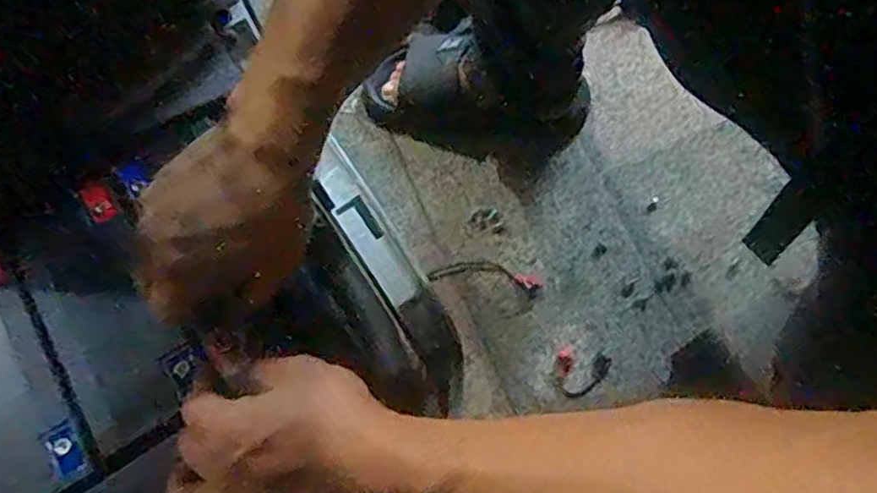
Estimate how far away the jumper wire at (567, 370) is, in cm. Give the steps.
Opposite edges: (552, 372), (609, 372)
True size ≈ 6.1 cm
Apparent size = 609 − 552 = 57 px
Focal length ≈ 670 px
Depth = focal length × true size ÷ apparent size = 670 × 6.1 ÷ 57 = 71.7 cm
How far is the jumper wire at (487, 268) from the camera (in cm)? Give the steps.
Opposite edges: (431, 271), (541, 290)
True size ≈ 12.6 cm
Apparent size = √((541 − 431)² + (290 − 271)²) = 112 px
Depth = focal length × true size ÷ apparent size = 670 × 12.6 ÷ 112 = 75.4 cm
